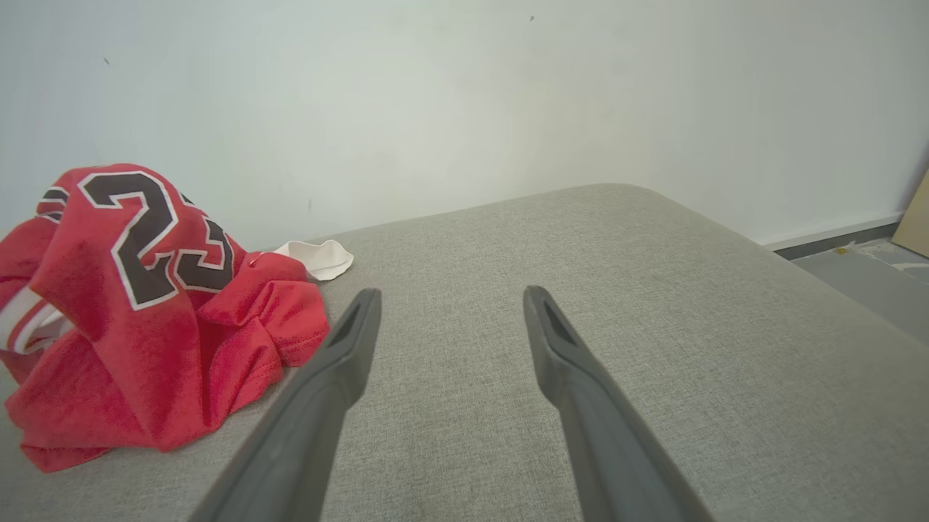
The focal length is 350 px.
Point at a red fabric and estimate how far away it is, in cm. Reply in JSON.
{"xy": [162, 363], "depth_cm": 18.6}
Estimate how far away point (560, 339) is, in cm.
8.8
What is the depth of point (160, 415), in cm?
18.5
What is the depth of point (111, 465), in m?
0.189
